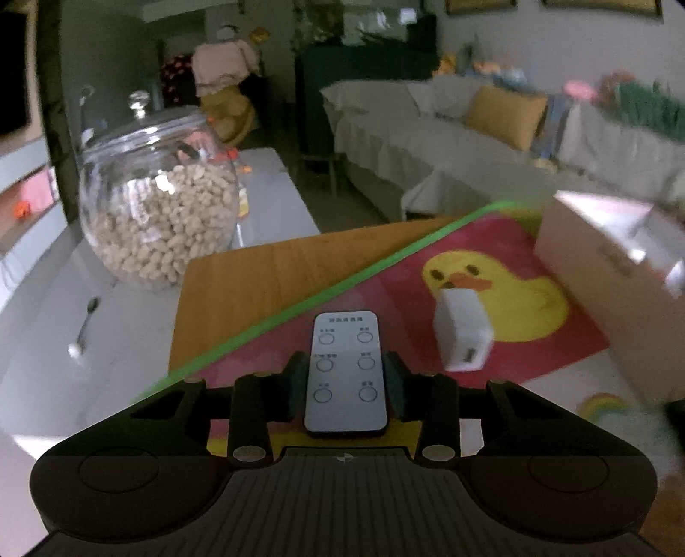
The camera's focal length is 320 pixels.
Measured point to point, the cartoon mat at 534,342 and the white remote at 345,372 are 146 mm apart.
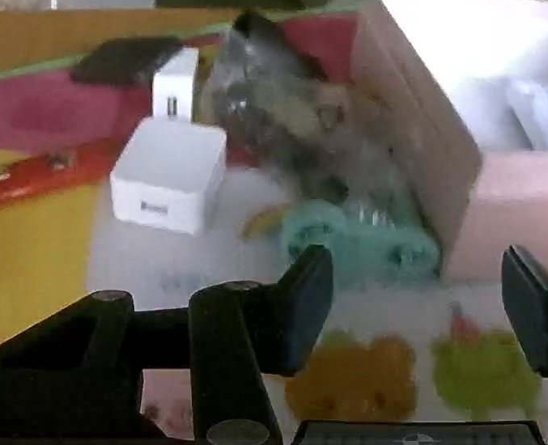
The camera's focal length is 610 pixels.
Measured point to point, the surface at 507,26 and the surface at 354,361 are 283 mm apart.
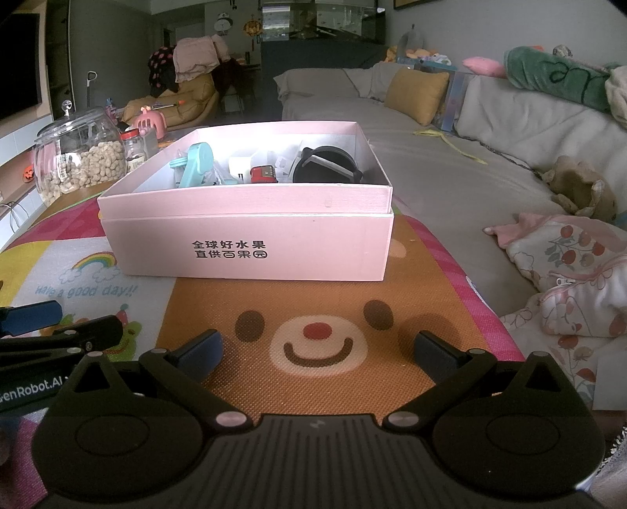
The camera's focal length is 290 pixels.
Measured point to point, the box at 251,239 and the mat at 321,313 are 61 mm apart.
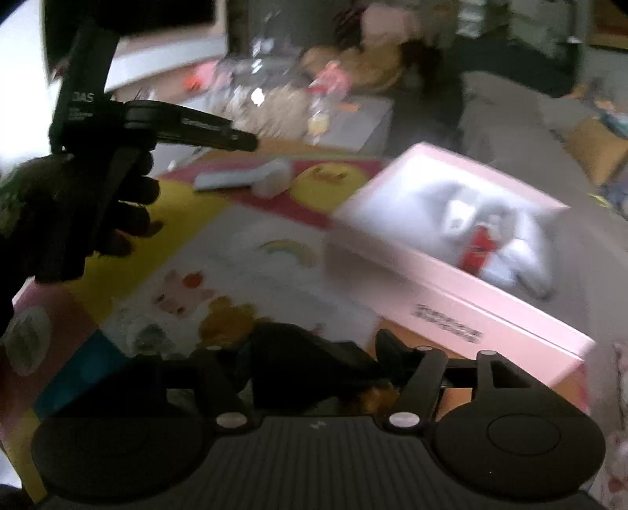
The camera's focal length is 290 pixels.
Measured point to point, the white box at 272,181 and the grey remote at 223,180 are 71 mm apart.
